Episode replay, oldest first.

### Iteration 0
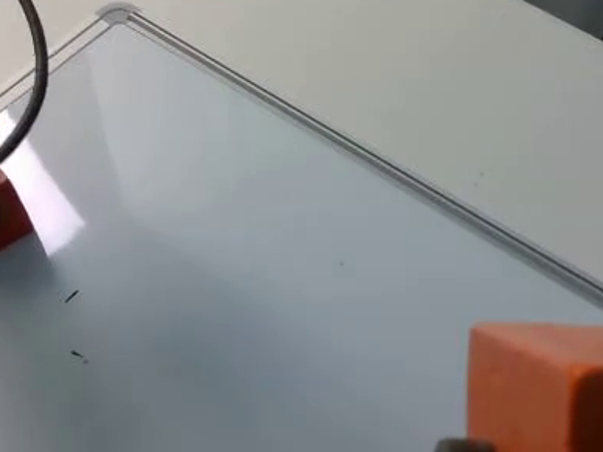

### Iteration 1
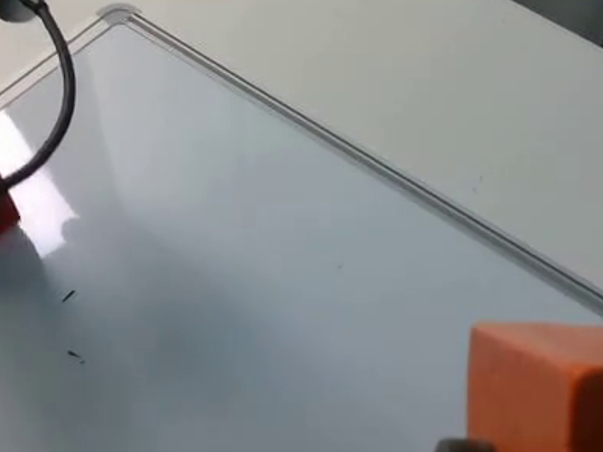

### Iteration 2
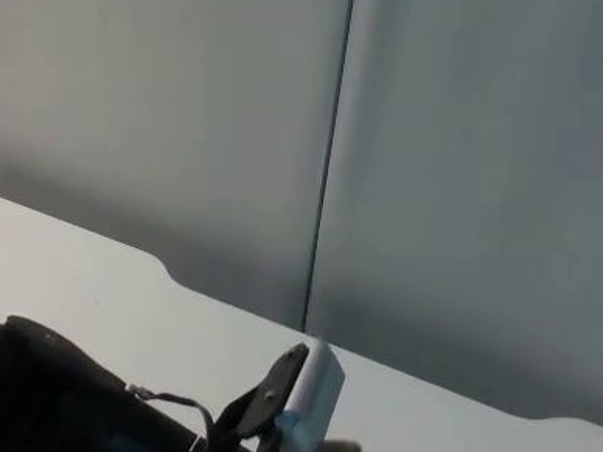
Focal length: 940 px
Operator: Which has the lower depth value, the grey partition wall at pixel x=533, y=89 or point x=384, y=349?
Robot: grey partition wall at pixel x=533, y=89
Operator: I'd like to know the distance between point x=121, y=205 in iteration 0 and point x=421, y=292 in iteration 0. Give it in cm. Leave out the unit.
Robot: 19.7
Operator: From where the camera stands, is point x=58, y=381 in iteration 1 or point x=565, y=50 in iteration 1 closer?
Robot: point x=58, y=381 in iteration 1
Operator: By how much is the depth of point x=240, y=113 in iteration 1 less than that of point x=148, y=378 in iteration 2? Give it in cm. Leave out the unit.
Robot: 11.6
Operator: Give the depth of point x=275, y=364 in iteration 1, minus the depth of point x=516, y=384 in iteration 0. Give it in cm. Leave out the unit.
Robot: 42.8
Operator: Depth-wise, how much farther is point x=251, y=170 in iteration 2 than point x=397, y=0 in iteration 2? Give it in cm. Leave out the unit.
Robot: 14.2
